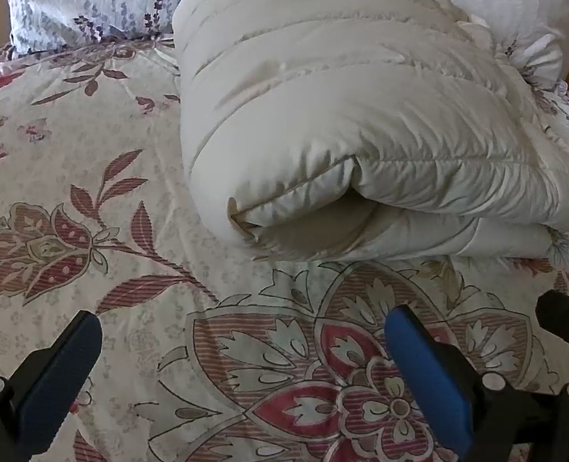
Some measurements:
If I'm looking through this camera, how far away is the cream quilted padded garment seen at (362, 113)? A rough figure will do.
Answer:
0.10 metres
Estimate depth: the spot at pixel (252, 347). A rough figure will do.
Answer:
0.14 metres
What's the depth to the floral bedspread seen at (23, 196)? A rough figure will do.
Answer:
0.17 metres
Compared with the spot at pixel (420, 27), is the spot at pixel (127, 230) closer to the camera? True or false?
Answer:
False
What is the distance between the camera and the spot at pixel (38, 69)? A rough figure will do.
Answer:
0.30 metres
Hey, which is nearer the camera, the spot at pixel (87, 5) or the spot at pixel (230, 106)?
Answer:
The spot at pixel (230, 106)
